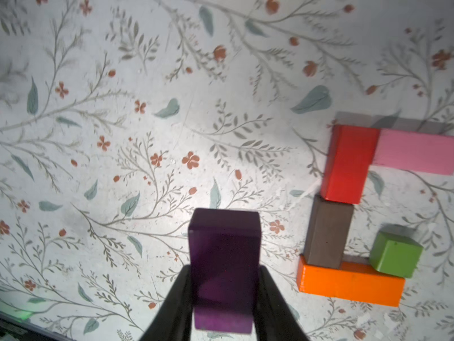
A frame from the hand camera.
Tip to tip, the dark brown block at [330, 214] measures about 6.0 cm.
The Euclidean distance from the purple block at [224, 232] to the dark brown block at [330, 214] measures 13.4 cm.
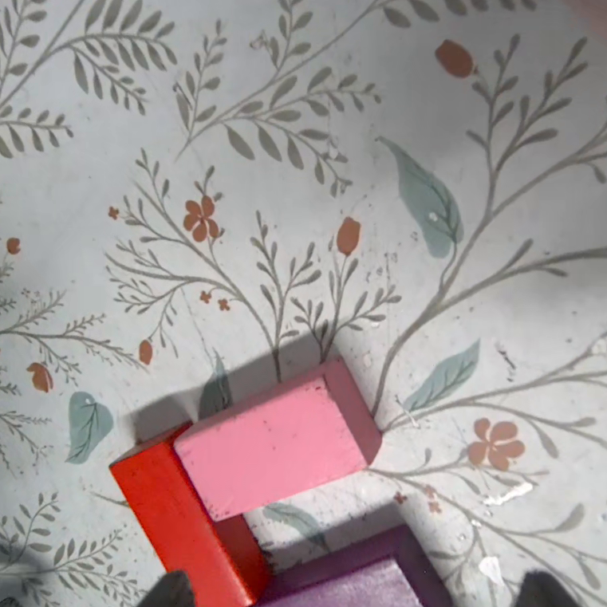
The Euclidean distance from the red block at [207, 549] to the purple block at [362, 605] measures 5.5 cm.
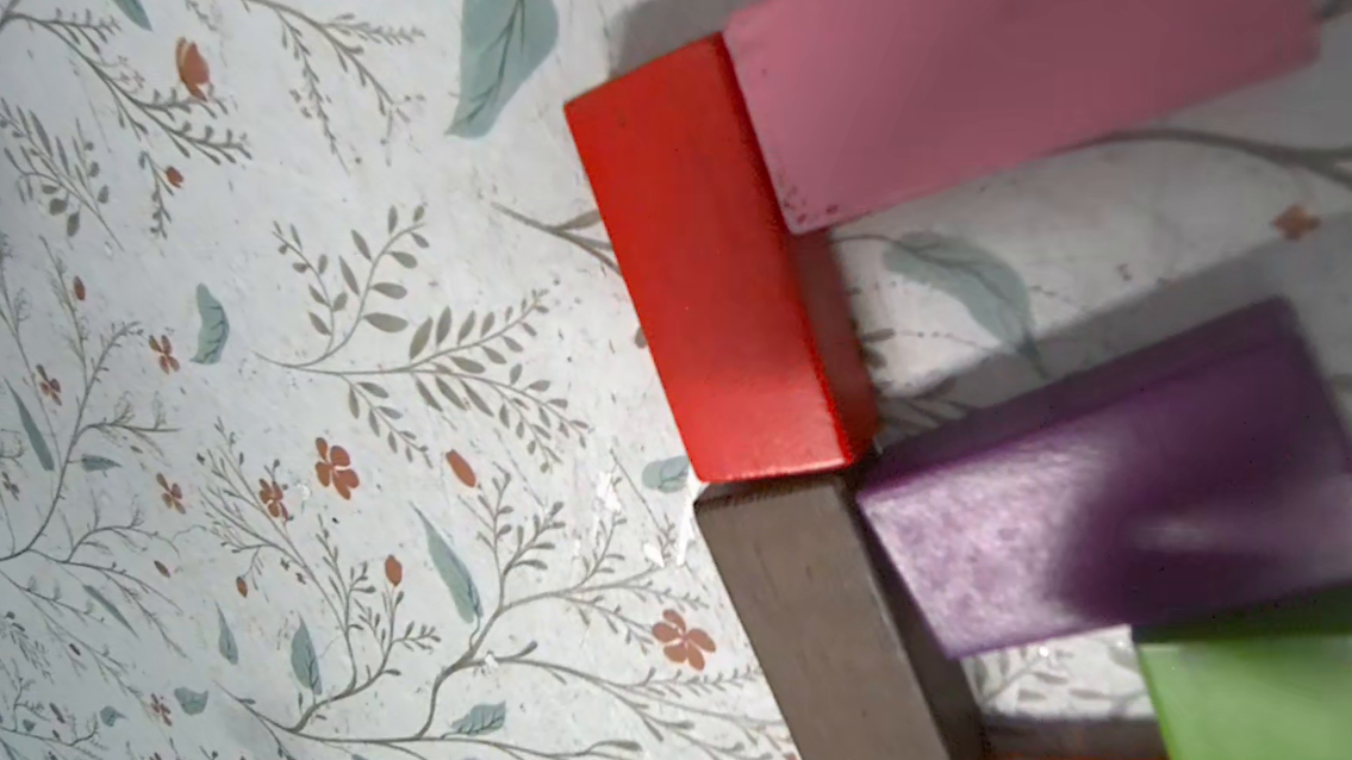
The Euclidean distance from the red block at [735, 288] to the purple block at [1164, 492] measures 6.2 cm.
